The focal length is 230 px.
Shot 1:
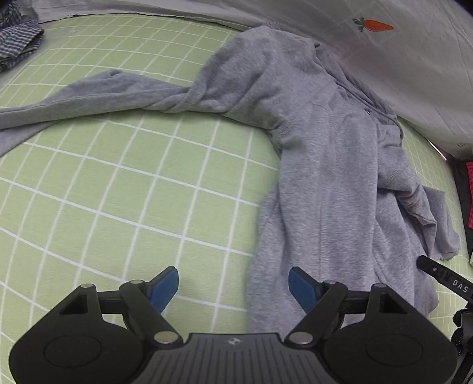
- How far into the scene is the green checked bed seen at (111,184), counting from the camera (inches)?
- The depth is 7 inches.
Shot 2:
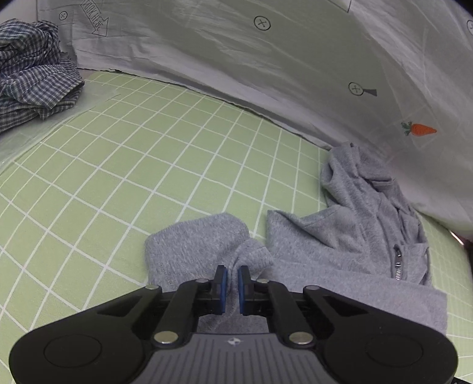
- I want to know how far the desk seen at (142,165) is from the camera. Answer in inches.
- Its depth is about 10 inches.
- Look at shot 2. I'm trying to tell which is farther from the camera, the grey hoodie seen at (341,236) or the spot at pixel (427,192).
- The spot at pixel (427,192), I'd say.
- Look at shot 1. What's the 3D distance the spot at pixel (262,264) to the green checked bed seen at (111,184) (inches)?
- approx 6 inches
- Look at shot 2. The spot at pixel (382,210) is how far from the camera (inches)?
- Depth: 13 inches.
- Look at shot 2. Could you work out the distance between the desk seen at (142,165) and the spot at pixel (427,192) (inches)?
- That's roughly 22 inches.
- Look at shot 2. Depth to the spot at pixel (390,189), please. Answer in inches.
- The camera is 14 inches from the spot at pixel (390,189).
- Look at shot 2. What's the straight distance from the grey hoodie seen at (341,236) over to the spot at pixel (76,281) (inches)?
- About 11 inches, straight-line.
